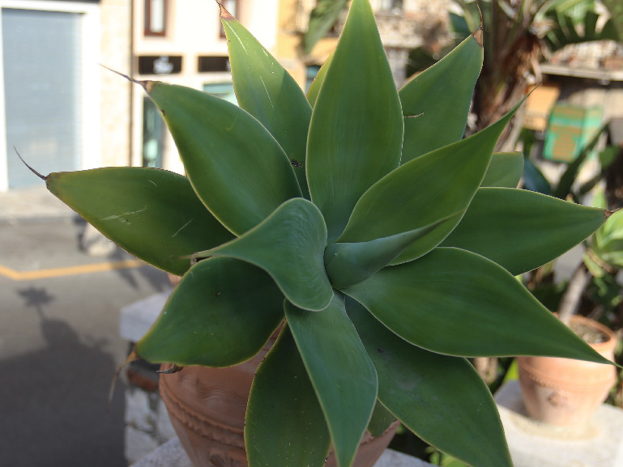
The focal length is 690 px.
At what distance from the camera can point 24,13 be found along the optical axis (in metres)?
12.7

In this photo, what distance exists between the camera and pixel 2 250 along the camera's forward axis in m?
9.56

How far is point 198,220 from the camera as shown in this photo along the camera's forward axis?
1.16m

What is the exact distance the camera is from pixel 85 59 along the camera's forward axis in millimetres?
14020

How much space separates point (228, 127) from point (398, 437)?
8.58 ft

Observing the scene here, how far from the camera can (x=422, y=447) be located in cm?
328

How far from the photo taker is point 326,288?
108 centimetres

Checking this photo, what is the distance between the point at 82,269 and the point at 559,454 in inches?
302

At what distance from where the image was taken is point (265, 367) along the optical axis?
109cm

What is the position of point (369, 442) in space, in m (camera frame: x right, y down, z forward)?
(0.11, 0.41, 1.35)

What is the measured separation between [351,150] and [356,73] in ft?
0.44

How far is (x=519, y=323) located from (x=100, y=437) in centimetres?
500

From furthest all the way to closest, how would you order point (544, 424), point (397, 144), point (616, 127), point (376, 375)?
point (616, 127), point (544, 424), point (397, 144), point (376, 375)

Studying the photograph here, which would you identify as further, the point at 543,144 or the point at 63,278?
the point at 543,144

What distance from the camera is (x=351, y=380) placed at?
100 centimetres

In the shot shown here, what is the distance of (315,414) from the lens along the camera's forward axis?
1081 millimetres

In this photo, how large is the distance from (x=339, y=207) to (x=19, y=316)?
22.8 ft

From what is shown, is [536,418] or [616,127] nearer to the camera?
[536,418]

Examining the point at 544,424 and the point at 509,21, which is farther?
the point at 509,21

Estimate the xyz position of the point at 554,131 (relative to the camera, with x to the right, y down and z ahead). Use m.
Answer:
(7.40, -3.10, 20.84)

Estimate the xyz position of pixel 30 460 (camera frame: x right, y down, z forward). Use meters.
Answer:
(-2.01, 1.63, 4.96)

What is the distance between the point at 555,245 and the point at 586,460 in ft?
6.02

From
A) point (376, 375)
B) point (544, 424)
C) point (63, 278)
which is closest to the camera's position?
point (376, 375)
